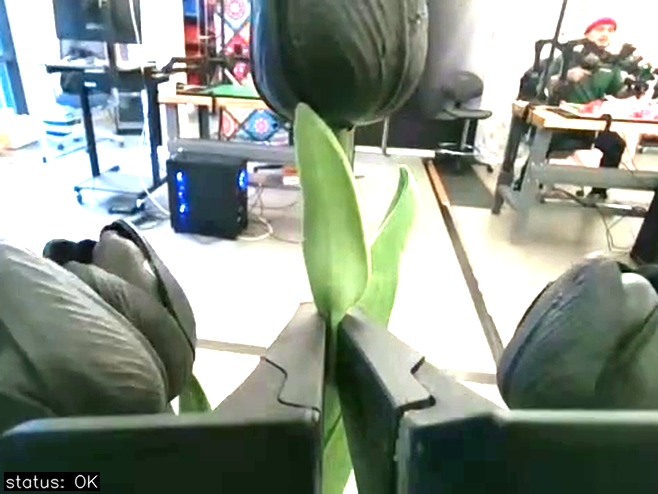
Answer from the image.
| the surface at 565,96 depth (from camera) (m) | 3.06 |
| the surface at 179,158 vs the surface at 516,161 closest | surface at 179,158 |
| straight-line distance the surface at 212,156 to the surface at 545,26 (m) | 3.92 |
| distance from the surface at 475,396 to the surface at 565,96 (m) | 3.53 |
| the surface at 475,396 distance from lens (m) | 0.07 |
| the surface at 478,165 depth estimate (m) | 4.93 |
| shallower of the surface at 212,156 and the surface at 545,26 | surface at 212,156 |
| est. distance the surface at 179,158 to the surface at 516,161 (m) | 2.41 |
